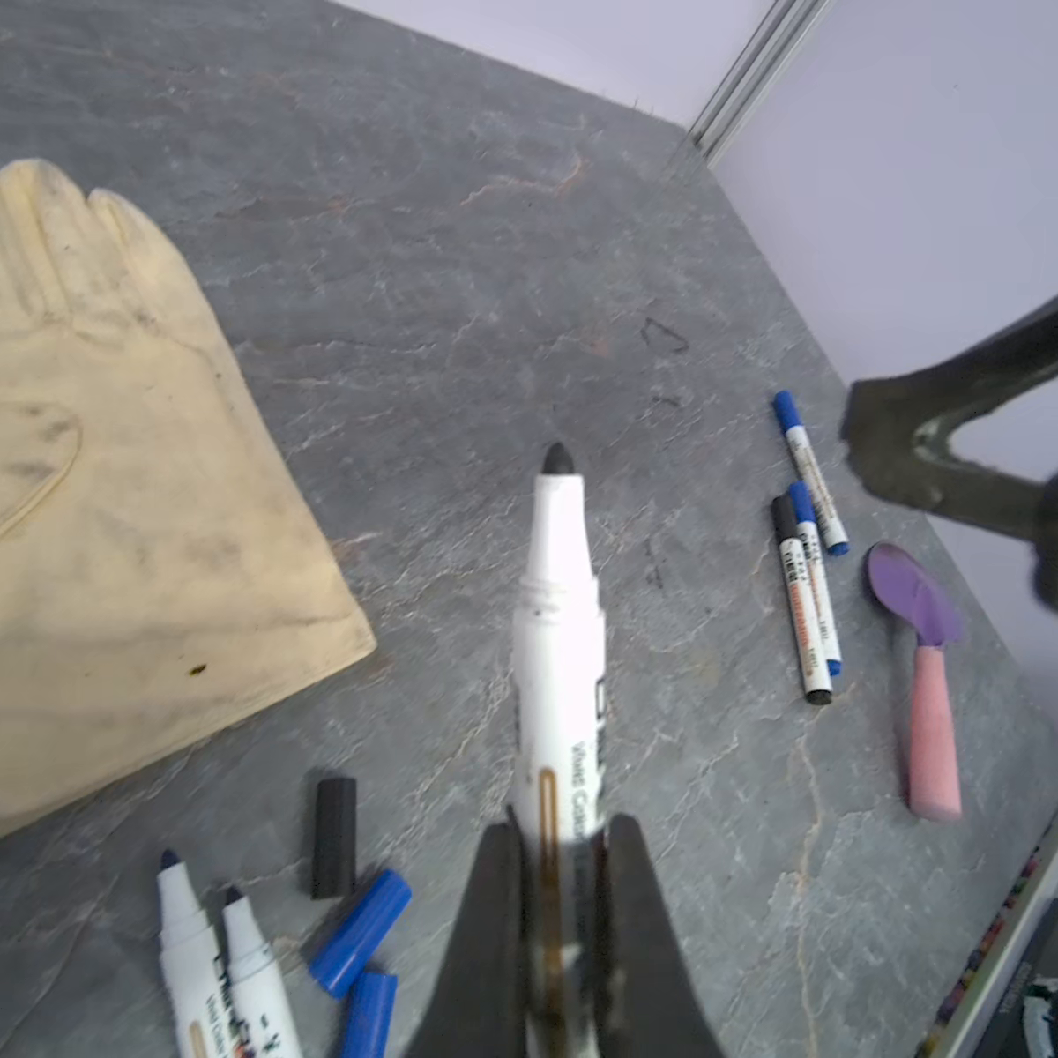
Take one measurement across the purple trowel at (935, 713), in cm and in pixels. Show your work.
Physical span ≈ 18.3 cm
Endpoints: (907, 553), (954, 819)
Apparent span = √((954 − 907)² + (819 − 553)²) = 270 px
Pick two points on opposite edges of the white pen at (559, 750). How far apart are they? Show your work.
Physical span ≈ 1.0 cm
Endpoints: (519, 750), (598, 751)
Apparent span = √((598 − 519)² + (751 − 750)²) = 79 px
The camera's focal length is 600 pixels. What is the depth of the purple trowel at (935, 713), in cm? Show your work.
Depth = focal length × physical span / apparent span = 600 × 18.3 / 270 = 40.7 cm
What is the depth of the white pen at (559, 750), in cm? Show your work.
Depth = focal length × physical span / apparent span = 600 × 1.0 / 79 = 7.6 cm
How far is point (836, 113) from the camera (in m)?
0.627
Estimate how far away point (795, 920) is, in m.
0.284
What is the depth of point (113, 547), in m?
0.210
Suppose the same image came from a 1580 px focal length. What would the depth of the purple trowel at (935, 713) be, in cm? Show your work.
Depth = focal length × physical span / apparent span = 1580 × 18.3 / 270 = 107.1 cm
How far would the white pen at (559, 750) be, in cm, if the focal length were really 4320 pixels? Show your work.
Depth = focal length × physical span / apparent span = 4320 × 1.0 / 79 = 54.7 cm
